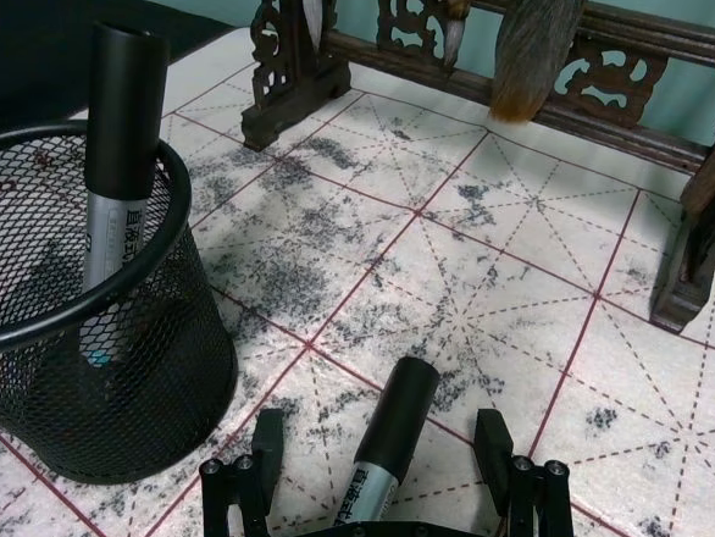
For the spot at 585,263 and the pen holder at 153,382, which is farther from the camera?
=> the spot at 585,263
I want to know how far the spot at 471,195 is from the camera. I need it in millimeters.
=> 278 mm
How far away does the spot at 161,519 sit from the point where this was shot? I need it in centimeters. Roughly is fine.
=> 16 cm
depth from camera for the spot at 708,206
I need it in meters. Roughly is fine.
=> 0.22 m
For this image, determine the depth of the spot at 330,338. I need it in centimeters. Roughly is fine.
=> 21 cm
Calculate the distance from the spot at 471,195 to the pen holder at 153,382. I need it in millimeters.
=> 199 mm
